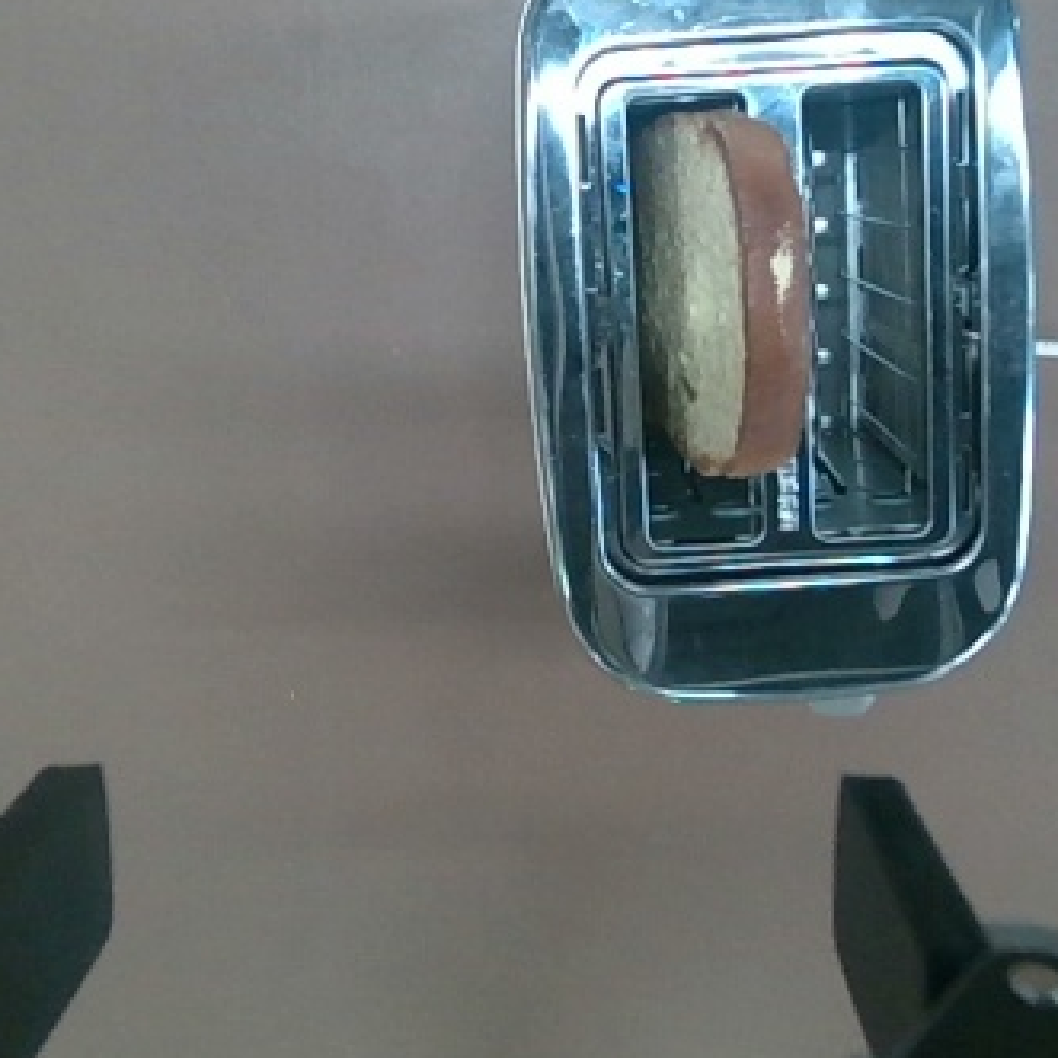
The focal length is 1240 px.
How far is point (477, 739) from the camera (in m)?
0.593
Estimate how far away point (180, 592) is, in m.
0.585
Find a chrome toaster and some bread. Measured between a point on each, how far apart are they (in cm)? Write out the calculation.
Chrome toaster: at (839, 14), depth ~ 36.0 cm
Bread: at (711, 174), depth ~ 34.3 cm
Offset in the image plane ~ 6.3 cm
Depth offset = 36.0 - 34.3 = 1.7 cm
Total distance = sqrt(offset in the image plane**2 + depth offset**2) = sqrt(6.3**2 + 1.7**2) = 6.5 cm
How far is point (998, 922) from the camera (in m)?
0.602
